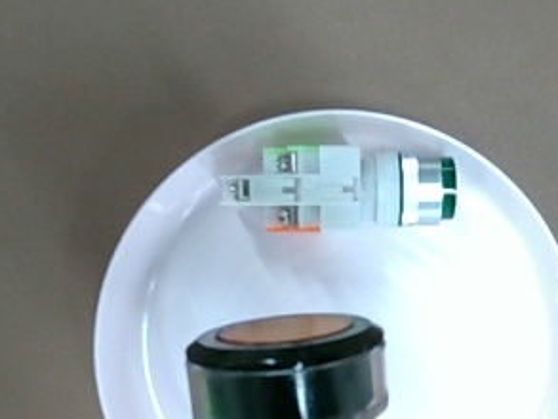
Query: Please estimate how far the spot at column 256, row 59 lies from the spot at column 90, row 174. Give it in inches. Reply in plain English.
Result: Close to 3.1 inches.
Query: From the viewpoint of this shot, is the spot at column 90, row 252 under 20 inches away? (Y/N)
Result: Y.
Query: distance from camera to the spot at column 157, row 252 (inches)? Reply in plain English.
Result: Roughly 11.4 inches.
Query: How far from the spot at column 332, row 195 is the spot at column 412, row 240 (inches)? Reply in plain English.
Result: 2.0 inches
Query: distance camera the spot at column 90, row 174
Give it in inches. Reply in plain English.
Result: About 11.7 inches from the camera.
